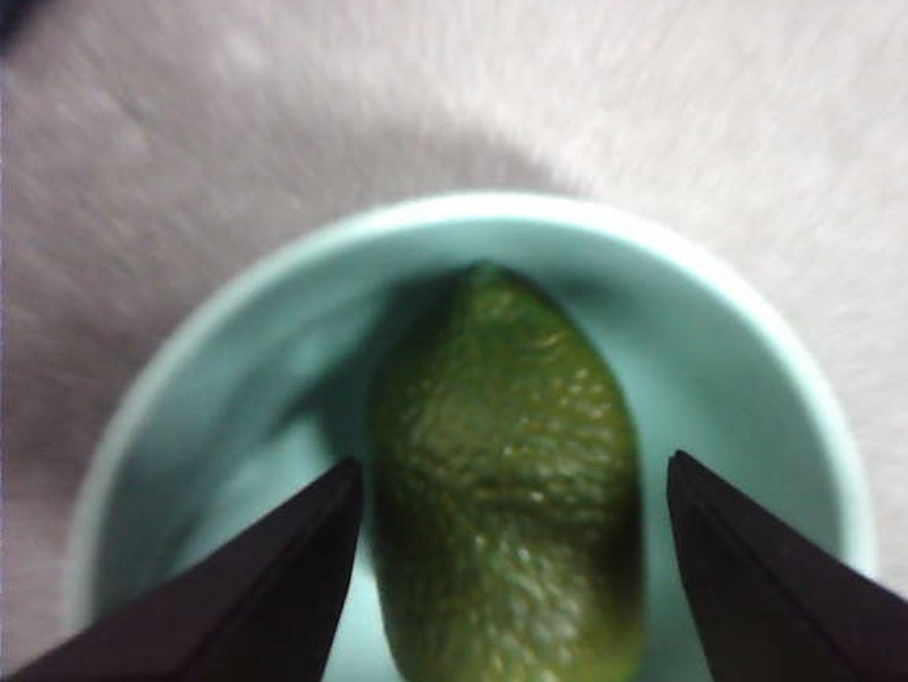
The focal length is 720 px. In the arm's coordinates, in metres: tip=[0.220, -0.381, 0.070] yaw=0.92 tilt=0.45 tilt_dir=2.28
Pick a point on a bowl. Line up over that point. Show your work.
Bowl: at (247, 404)
Where the gripper would land: (523, 475)
Gap right in the picture ≈ -0.050 m
Gap up in the picture ≈ 0.012 m
Picture right, in the arm's axes = (cos(yaw), sin(yaw)) = (cos(0.92), sin(0.92)) = (0.606, 0.796)
Picture up, in the arm's axes = (-sin(yaw), cos(yaw)) = (-0.796, 0.606)
Move = gap right × picture right + gap up × picture up = -0.050 × (0.606, 0.796) + 0.012 × (-0.796, 0.606) = (-0.040, -0.033) m
Goal = tip + move = (0.220, -0.381) + (-0.040, -0.033) = (0.180, -0.414) m
Length of the move = √((-0.040)² + (-0.033)²) = 0.052 m
Lined up before moving (within 0.02 m)? 0.052 ≥ 0.02, so no
